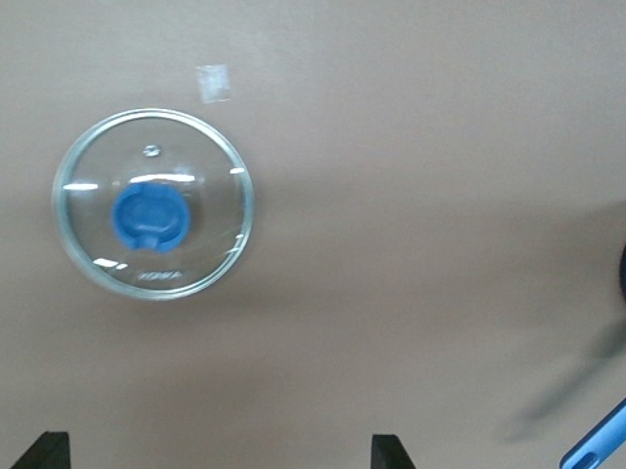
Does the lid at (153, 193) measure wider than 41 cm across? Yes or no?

No.

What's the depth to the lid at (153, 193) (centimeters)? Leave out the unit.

42.5

